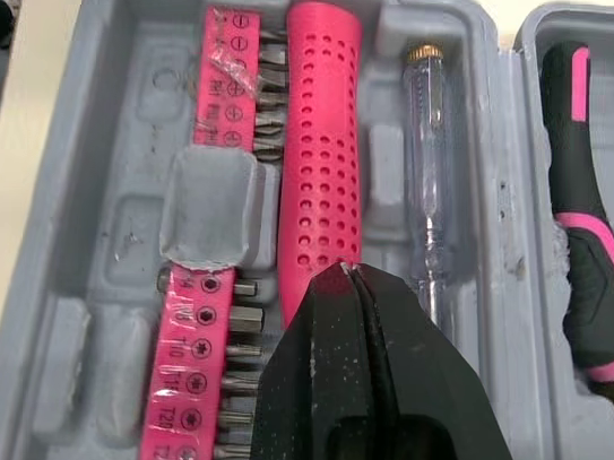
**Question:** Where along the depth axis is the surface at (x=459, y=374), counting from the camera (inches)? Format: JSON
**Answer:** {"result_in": 2.4}

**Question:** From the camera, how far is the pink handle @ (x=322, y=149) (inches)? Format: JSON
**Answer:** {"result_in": 4.6}

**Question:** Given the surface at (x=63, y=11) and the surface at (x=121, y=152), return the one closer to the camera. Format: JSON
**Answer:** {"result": "surface at (x=121, y=152)"}

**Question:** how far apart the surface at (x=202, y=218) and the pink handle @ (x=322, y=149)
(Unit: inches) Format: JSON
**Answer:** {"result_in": 1.4}

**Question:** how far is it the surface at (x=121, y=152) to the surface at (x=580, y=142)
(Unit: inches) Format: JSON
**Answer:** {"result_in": 5.1}

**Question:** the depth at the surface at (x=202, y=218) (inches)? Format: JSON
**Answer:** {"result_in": 4.3}

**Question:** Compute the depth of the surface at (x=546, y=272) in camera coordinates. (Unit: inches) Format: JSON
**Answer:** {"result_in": 4.2}

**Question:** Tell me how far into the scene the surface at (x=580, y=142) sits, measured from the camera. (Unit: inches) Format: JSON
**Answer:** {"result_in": 4.7}

